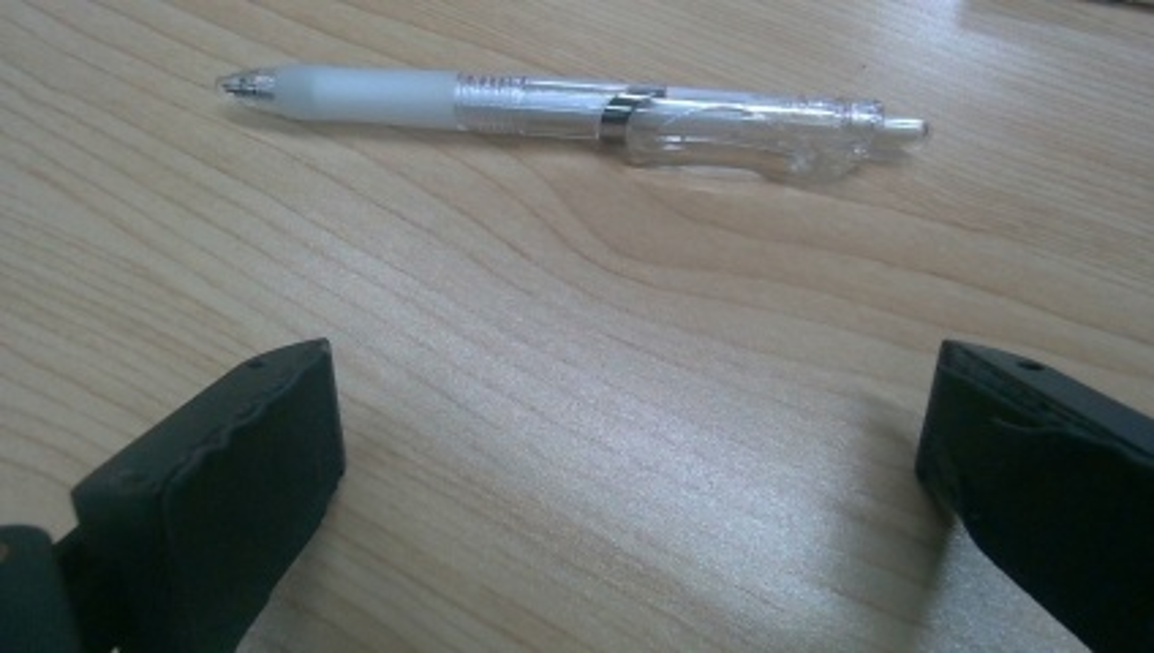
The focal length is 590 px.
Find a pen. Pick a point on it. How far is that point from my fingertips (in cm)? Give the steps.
Where the fingertips would meet: pixel (622, 360), depth ≈ 11.2 cm
Pen: pixel (572, 112), depth ≈ 12.2 cm
Forward = object depth - fingertip depth = 12.2 - 11.2 = 1.0 cm
Right of the fingertips ≈ -0.9 cm
Down from the fingertips ≈ -5.0 cm
Total distance = √(forward² + right² + down²) = √(1.0² + (-0.9)² + (-5.0)²) = 5.2 cm
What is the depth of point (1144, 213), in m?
0.119
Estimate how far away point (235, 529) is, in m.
0.062
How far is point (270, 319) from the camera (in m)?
0.110
